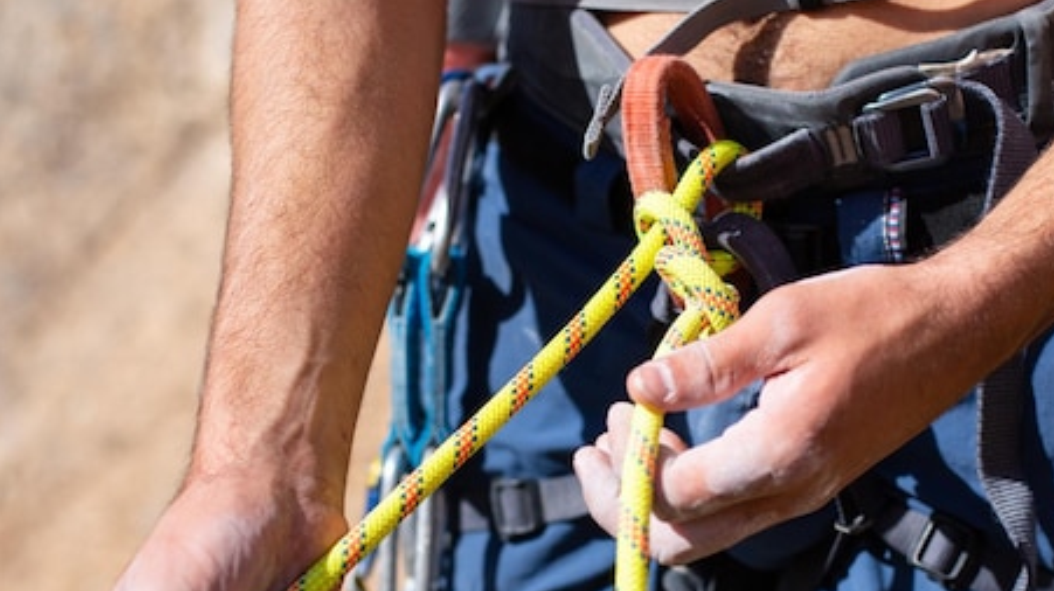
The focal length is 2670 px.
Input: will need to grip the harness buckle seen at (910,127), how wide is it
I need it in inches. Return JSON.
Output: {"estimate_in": 1.5}
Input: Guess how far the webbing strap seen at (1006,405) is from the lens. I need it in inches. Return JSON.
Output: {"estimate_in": 47.0}
